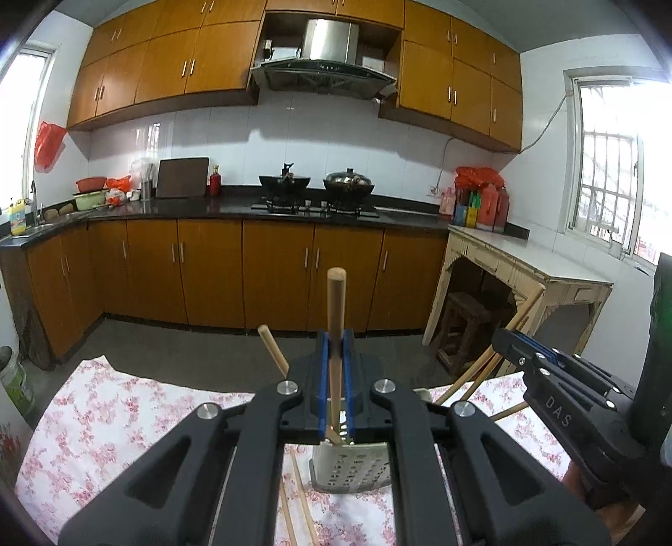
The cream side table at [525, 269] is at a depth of 0.81m.
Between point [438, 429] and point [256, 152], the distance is 1.92m.
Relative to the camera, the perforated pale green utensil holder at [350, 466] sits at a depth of 0.22m.
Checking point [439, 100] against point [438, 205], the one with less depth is point [439, 100].
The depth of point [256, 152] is 1.65m.
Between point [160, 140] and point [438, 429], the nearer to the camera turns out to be point [438, 429].
